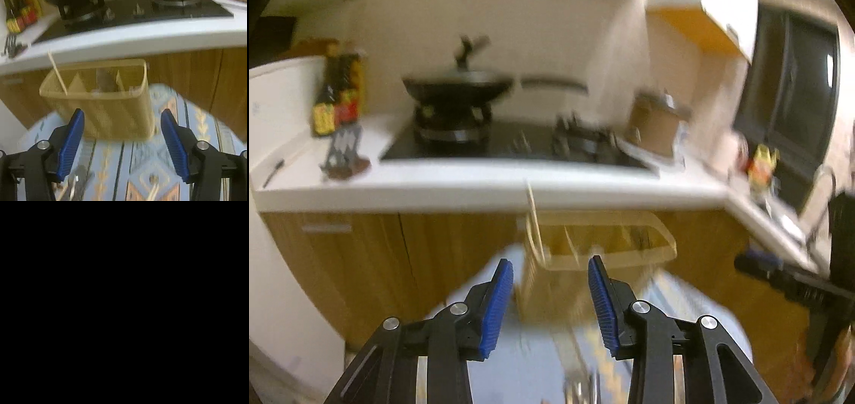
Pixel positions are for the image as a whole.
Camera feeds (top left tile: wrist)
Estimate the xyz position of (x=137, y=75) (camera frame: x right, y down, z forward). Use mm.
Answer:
(23, -41, 273)

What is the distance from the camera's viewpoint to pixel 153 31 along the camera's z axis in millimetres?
398

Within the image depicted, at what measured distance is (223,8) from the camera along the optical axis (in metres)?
0.426

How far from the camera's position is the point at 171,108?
1.178ft

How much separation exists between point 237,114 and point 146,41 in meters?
0.574

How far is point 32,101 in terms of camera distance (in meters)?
0.661

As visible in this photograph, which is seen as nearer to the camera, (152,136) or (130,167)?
(130,167)

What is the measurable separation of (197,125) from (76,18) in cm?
58.3

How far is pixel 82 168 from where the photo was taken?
1.031 feet

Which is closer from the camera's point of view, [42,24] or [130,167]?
[130,167]

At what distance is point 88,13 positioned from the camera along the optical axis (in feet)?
1.943

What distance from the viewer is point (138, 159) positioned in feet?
0.994

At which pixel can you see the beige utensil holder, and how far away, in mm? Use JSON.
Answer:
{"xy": [103, 102], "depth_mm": 242}

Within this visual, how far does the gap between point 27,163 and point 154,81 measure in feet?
1.554

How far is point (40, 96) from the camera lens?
0.630 metres

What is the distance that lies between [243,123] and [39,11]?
1.369 metres

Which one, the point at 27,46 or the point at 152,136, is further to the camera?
the point at 27,46

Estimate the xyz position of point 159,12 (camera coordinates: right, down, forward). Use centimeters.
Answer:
(11.9, -28.3, 47.9)
